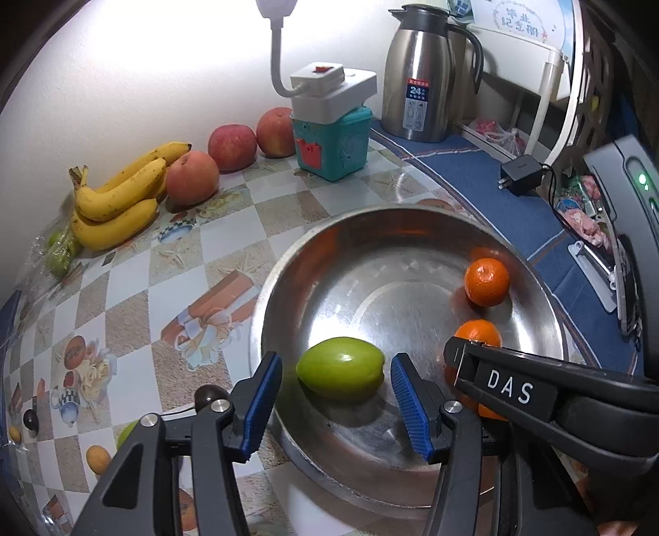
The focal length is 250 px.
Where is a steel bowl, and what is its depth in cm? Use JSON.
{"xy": [370, 230], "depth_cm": 21.1}
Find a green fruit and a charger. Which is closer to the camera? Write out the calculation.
Green fruit: pixel (341, 374), depth ≈ 13.2 cm
Charger: pixel (521, 175), depth ≈ 26.3 cm
Comparison: 13.2 < 26.3
Closer to the camera: green fruit
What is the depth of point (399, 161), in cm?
31.8
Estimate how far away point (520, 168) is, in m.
0.265
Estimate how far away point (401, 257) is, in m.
0.216
